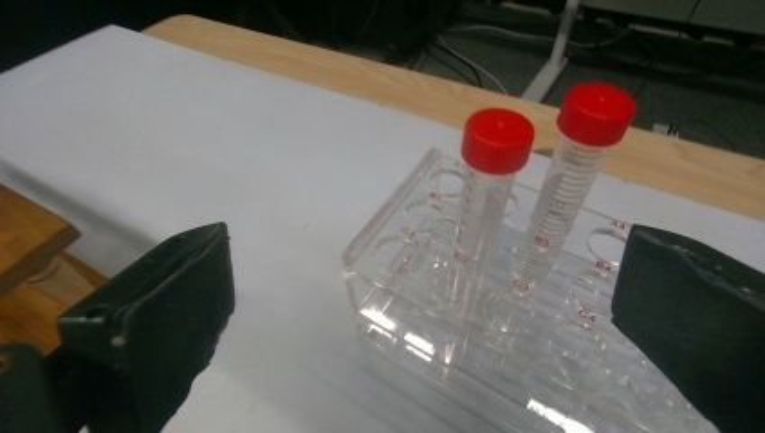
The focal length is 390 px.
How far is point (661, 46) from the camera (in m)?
1.592
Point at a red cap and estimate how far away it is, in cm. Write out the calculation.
Pixel: (498, 138)
Opposite edges: (465, 133), (530, 149)
Size in pixels = sqrt((530 - 465)^2 + (149 - 133)^2) = 67 px
Real size ≈ 1.9 cm
Depth = focal length * real size / size in pixels = 390 * 1.9 / 67 = 11.1 cm
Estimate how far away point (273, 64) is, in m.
0.452
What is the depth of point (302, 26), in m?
1.460
